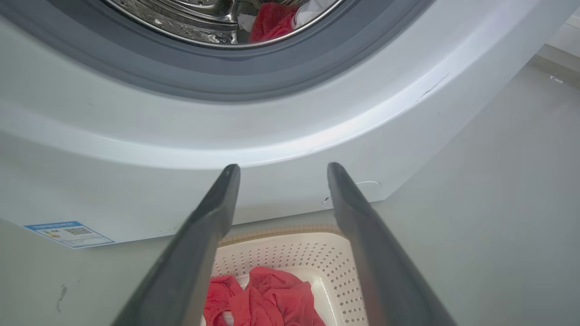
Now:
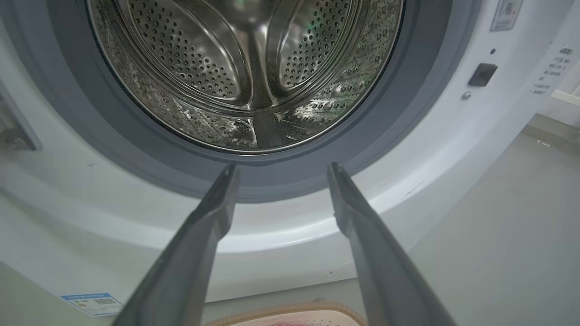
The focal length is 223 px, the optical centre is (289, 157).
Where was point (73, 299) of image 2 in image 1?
[42, 230]
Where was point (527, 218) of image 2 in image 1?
[530, 152]
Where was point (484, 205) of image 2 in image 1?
[488, 138]
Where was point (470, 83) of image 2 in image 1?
out of view
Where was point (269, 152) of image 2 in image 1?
[251, 47]
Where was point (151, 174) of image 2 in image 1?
[77, 46]
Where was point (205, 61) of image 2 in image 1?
out of view
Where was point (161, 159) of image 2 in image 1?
[89, 24]
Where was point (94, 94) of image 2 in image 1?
out of view
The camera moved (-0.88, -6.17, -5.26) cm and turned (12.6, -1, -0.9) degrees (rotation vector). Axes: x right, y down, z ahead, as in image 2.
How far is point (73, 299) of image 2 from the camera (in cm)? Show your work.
Same point in image 1: (42, 230)
Lens distortion: too large to triangulate
Depth by eye ≈ 32.0 cm
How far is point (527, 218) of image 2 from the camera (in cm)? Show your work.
Same point in image 1: (530, 152)
Lens distortion: too large to triangulate
Depth by eye ≈ 70.2 cm
